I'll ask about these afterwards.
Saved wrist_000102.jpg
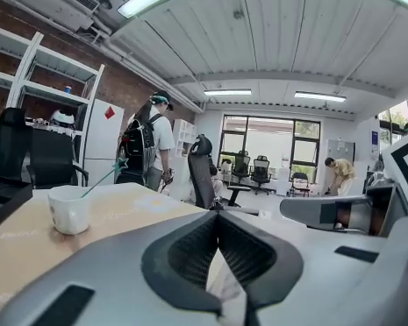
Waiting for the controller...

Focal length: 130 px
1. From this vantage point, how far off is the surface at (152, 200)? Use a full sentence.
From the lens, the surface at (152, 200) is about 53.7 cm away.
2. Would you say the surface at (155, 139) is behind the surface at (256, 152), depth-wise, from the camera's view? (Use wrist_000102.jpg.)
nope
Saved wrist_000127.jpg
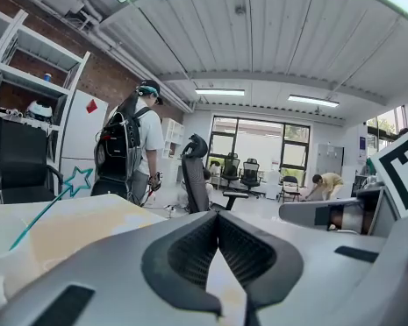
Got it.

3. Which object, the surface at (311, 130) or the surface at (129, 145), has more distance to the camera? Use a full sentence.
Of the surface at (311, 130) and the surface at (129, 145), the one sitting further away is the surface at (311, 130).
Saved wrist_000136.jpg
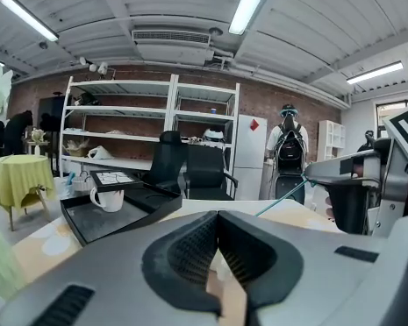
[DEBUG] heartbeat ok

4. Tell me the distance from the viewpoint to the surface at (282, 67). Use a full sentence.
The surface at (282, 67) appears at a camera distance of 214.2 cm.
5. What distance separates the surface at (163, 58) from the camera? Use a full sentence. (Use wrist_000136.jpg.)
The surface at (163, 58) appears at a camera distance of 200.5 cm.
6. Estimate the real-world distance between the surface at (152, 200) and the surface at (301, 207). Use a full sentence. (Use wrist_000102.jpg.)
The surface at (152, 200) and the surface at (301, 207) sit about 53.4 cm from each other.
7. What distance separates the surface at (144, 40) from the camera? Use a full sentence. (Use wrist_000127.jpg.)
The camera is separated from the surface at (144, 40) by 169.2 cm.
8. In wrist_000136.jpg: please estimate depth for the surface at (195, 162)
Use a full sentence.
The camera sees the surface at (195, 162) at a depth of 155.6 cm.
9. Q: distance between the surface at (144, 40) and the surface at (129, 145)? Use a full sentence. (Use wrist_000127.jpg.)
A string stretched from the surface at (144, 40) to the surface at (129, 145) would measure 231.9 cm.
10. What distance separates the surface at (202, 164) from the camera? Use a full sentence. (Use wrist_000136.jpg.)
Along the camera's viewing axis, the surface at (202, 164) is 157.4 cm out.
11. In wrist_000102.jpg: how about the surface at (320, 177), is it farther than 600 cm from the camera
nope
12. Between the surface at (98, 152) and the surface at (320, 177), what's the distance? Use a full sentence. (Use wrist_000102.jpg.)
The 3D distance between the surface at (98, 152) and the surface at (320, 177) comes to 534.5 cm.
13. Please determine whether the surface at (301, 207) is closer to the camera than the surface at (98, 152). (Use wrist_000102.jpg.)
yep
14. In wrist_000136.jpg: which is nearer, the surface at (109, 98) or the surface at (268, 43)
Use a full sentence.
Of the surface at (268, 43) and the surface at (109, 98), the one nearer the lens is the surface at (268, 43).
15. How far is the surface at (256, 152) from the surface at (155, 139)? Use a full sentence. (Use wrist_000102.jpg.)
In the real scene, the surface at (256, 152) and the surface at (155, 139) are separated by 371.3 cm, point to point.
